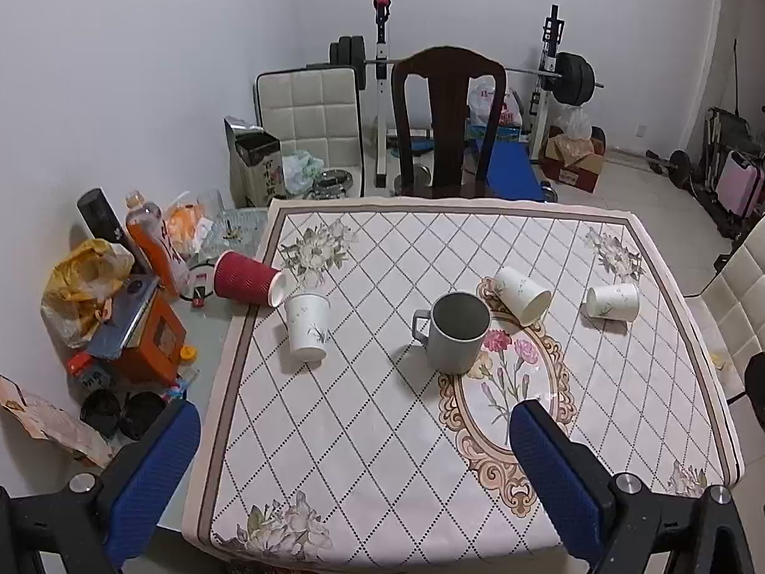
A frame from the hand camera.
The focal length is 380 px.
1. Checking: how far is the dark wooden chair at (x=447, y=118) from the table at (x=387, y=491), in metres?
approx 1.234 m
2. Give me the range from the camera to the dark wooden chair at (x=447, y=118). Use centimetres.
Estimated at 125.2 cm.
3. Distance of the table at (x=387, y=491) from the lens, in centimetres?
44.3 cm from the camera.
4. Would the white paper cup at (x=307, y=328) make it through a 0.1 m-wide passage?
yes
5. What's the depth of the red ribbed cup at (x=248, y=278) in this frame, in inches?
24.3 in, roughly.
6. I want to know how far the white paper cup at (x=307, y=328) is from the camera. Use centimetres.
Looks like 55.4 cm.
